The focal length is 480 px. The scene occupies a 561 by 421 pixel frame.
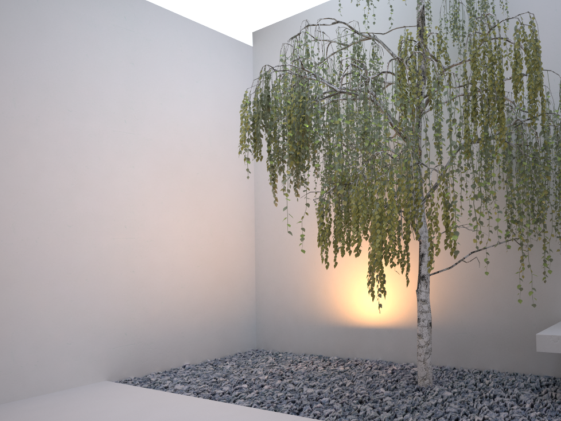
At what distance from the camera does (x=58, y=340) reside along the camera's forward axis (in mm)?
4044

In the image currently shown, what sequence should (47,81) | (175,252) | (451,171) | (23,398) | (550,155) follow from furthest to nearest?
(175,252) > (47,81) > (23,398) > (550,155) > (451,171)

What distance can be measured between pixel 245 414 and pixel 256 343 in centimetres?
238

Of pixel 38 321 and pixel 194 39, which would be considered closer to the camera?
pixel 38 321

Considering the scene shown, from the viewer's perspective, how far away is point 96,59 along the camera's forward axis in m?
4.45

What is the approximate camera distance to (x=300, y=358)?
14.7 feet

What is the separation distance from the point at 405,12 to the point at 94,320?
352 cm

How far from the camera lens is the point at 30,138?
13.4 feet

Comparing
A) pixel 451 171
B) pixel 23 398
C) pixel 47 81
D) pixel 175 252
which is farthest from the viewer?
pixel 175 252

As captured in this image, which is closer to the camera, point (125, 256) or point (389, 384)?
point (389, 384)

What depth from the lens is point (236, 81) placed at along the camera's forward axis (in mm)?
5381

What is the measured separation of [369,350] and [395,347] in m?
0.29

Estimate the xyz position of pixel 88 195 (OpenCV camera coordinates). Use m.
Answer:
(-1.43, -0.10, 4.30)

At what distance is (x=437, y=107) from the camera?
2.40 m

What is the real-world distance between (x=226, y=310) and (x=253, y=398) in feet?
5.79

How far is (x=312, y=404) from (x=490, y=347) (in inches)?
54.9

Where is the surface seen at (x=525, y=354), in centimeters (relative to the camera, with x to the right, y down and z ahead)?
(175, 104, 314)

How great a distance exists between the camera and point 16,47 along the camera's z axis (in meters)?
4.09

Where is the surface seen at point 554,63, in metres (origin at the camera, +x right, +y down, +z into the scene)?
(1.90, -1.07, 3.15)

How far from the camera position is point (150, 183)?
464cm

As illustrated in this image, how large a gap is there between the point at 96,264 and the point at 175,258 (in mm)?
659

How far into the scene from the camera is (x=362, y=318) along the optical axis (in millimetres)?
4251

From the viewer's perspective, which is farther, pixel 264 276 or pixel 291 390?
pixel 264 276
